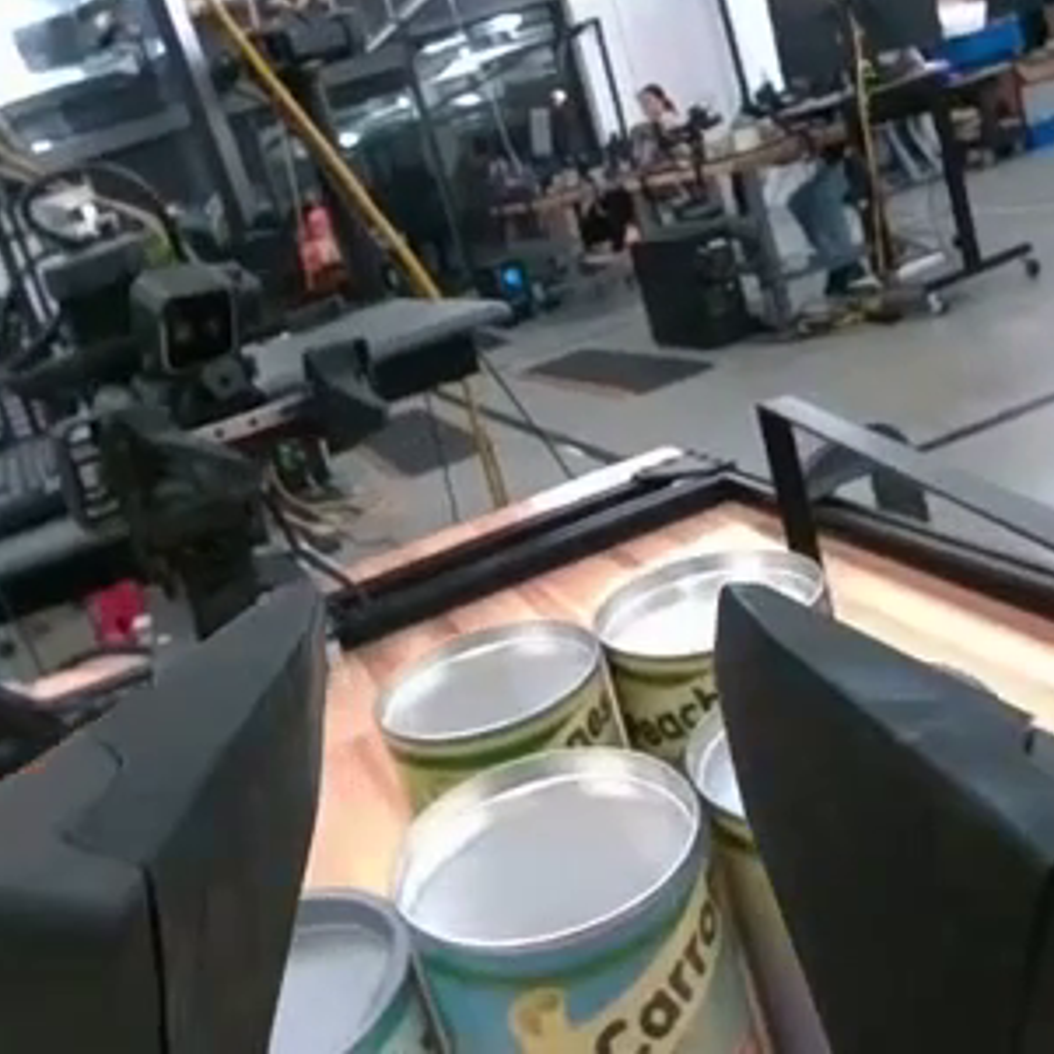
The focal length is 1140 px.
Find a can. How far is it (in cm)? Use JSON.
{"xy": [558, 898], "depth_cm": 22.0}
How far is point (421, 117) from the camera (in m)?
5.039
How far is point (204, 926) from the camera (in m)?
0.066
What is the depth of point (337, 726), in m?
0.656
